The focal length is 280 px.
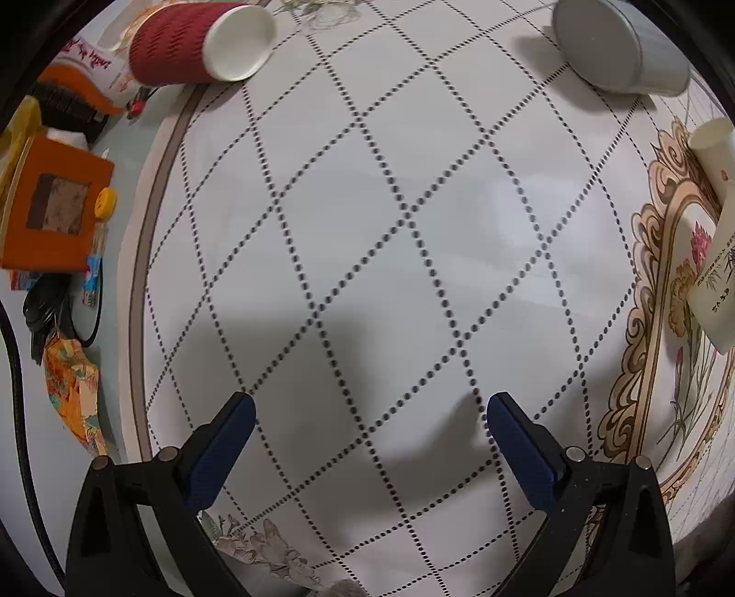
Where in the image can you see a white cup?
(718, 295)

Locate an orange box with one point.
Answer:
[51, 211]

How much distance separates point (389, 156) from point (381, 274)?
0.187 feet

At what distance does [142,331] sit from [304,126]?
16.7 centimetres

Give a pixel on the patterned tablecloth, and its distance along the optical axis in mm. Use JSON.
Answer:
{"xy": [367, 229], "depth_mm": 121}

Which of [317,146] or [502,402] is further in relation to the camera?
[317,146]

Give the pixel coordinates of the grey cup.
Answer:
(620, 45)

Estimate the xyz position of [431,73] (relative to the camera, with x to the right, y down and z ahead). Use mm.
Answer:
(34, -132, 113)

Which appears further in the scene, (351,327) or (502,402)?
(351,327)

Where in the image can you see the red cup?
(194, 43)

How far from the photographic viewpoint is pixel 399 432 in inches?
4.73

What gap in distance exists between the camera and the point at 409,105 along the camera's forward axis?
0.116m

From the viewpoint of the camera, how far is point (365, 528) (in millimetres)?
124

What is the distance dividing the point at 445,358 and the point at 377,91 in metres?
0.141

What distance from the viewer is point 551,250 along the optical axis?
0.107m

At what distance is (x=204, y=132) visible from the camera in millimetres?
136

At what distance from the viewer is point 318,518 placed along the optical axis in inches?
5.05

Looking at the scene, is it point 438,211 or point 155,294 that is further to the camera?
point 155,294

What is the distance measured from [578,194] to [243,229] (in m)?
0.172

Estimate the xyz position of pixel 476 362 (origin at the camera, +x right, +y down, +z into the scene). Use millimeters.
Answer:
(46, 22, 114)

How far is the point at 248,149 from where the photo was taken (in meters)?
0.130

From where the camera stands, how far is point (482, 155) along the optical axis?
0.364 feet
